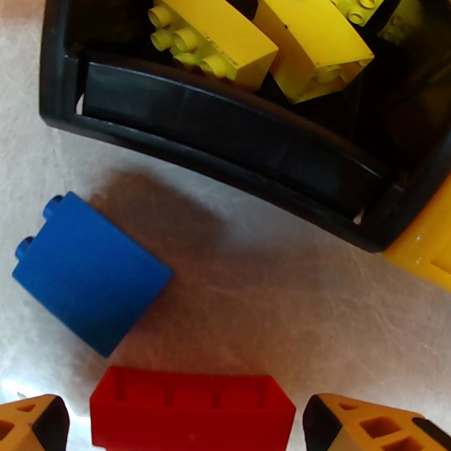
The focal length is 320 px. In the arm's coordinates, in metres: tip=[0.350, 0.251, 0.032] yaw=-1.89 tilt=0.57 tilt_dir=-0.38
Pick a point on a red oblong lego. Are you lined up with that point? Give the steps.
Red oblong lego: pixel (192, 417)
Where the gripper would land: (185, 407)
Gap right in the picture ≈ 0.003 m
Gap up in the picture ≈ -0.001 m
Picture right, in the arm's axes = (cos(yaw), sin(yaw)) = (cos(-1.89), sin(-1.89)) = (-0.314, -0.949)
Picture up, in the arm's axes = (-sin(yaw), cos(yaw)) = (0.949, -0.314)
Move = gap right · picture right + gap up · picture up = 0.003 · (-0.314, -0.949) + (-0.001) · (0.949, -0.314) = (-0.002, -0.003) m
Target = tip + move = (0.350, 0.251) + (-0.002, -0.003) = (0.348, 0.248) m
Length of the move = √((-0.002)² + (-0.003)²) = 0.004 m
Lined up (within 0.02 m)? 0.004 < 0.02, so yes
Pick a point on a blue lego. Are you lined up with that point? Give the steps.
Blue lego: pixel (88, 270)
Where the gripper would land: (185, 407)
Gap right in the picture ≈ -0.027 m
Gap up in the picture ≈ 0.043 m
Picture right, in the arm's axes = (cos(yaw), sin(yaw)) = (cos(-1.89), sin(-1.89)) = (-0.314, -0.949)
Picture up, in the arm's axes = (-sin(yaw), cos(yaw)) = (0.949, -0.314)
Move = gap right · picture right + gap up · picture up = -0.027 · (-0.314, -0.949) + 0.043 · (0.949, -0.314) = (0.049, 0.012) m
Target = tip + move = (0.350, 0.251) + (0.049, 0.012) = (0.399, 0.263) m
Length of the move = √(0.049² + 0.012²) = 0.050 m
Lined up (within 0.02 m)? 0.050 ≥ 0.02, so no
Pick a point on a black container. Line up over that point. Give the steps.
Black container: pixel (212, 127)
Where the gripper would land: (185, 407)
Gap right in the picture ≈ 0.007 m
Gap up in the picture ≈ 0.079 m
Picture right, in the arm's axes = (cos(yaw), sin(yaw)) = (cos(-1.89), sin(-1.89)) = (-0.314, -0.949)
Picture up, in the arm's axes = (-sin(yaw), cos(yaw)) = (0.949, -0.314)
Move = gap right · picture right + gap up · picture up = 0.007 · (-0.314, -0.949) + 0.079 · (0.949, -0.314) = (0.073, -0.031) m
Target = tip + move = (0.350, 0.251) + (0.073, -0.031) = (0.423, 0.220) m
Length of the move = √(0.073² + (-0.031)²) = 0.079 m
Lined up already (within 0.02 m)? 0.079 ≥ 0.02, so no
